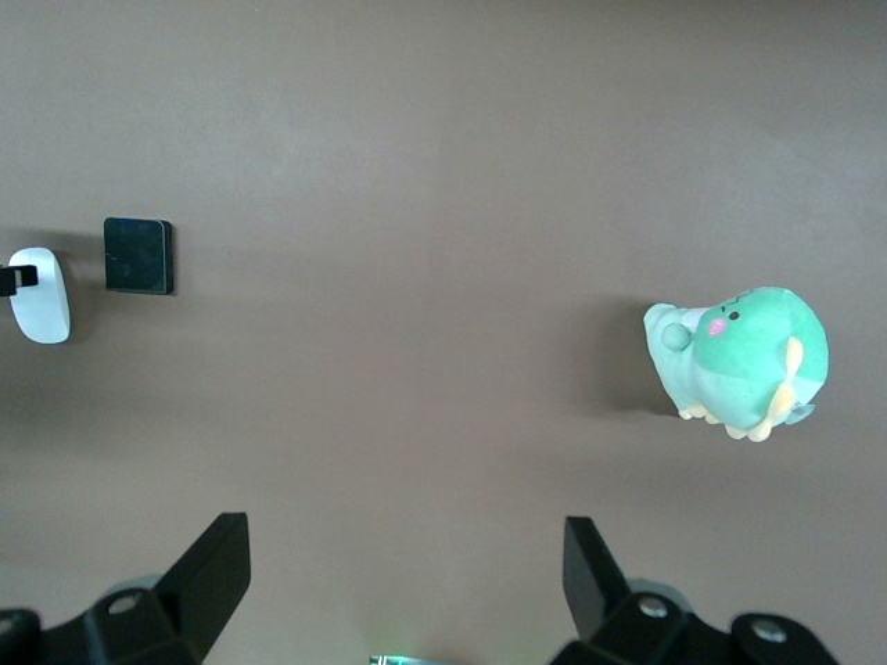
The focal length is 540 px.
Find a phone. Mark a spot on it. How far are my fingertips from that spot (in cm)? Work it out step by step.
Where the fingertips would meet: pixel (411, 529), depth ≈ 16.4 cm
Phone: pixel (137, 256), depth ≈ 60.9 cm
Ahead = object depth − fingertip depth = 60.9 − 16.4 = 44.5 cm
Right of the fingertips ≈ -34.3 cm
Down from the fingertips ≈ -14.9 cm
Distance = √(ahead² + right² + down²) = √(44.5² + (-34.3)² + (-14.9)²) = 58.1 cm
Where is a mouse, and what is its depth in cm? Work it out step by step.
Pixel: (39, 294)
Opposite edges: (35, 248), (42, 342)
Apparent size = √((42 − 35)² + (342 − 248)²) = 94 px
Physical size ≈ 11.0 cm
Depth = focal length × physical size ÷ apparent size = 540 × 11.0 ÷ 94 = 63.2 cm
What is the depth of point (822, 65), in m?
0.553
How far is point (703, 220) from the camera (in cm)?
58.5
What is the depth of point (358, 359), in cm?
63.1
